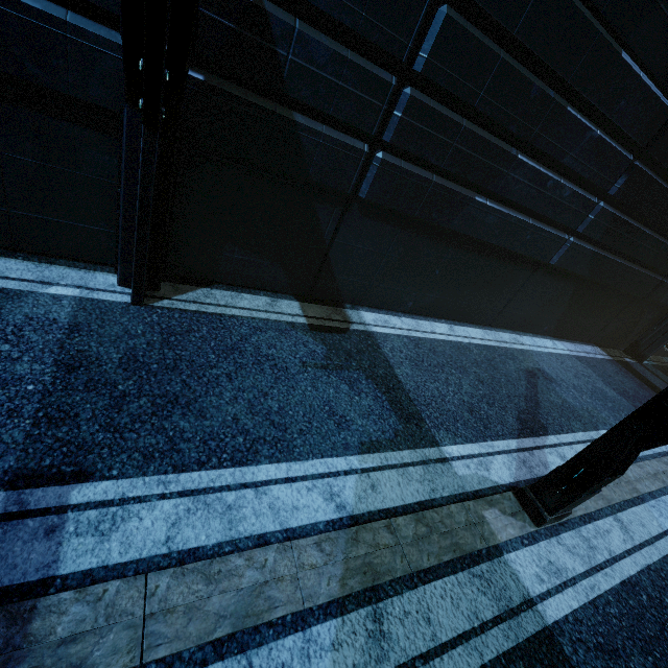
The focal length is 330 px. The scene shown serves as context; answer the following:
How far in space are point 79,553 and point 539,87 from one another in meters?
8.45

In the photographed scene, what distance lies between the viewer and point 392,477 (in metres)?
4.42

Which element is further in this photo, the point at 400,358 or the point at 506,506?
the point at 400,358

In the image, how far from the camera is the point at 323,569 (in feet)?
10.6

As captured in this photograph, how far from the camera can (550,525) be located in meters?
4.84

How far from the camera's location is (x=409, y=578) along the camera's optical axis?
11.6 ft

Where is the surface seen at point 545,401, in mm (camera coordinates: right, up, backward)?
(4954, -1578, -7828)

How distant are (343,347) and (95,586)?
4.58m

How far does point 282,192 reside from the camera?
5520 mm

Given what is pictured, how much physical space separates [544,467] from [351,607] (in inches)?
178

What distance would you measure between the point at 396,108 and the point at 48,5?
13.8 feet

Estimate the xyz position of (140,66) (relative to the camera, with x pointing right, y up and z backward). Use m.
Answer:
(-1.84, 2.54, -3.17)

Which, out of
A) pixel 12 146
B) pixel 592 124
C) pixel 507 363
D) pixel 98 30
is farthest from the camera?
pixel 507 363

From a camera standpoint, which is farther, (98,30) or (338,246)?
(338,246)

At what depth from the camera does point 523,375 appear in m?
8.46

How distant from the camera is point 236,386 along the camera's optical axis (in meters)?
4.57

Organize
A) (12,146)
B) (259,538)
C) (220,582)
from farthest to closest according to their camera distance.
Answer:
(12,146)
(259,538)
(220,582)

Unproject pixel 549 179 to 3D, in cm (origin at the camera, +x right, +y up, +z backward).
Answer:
(441, 317, -684)

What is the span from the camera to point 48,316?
4.25m

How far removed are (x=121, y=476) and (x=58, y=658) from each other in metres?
1.27

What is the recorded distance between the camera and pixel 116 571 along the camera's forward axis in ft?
8.79

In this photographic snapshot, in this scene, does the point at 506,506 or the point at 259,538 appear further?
the point at 506,506

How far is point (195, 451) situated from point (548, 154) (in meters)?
7.90
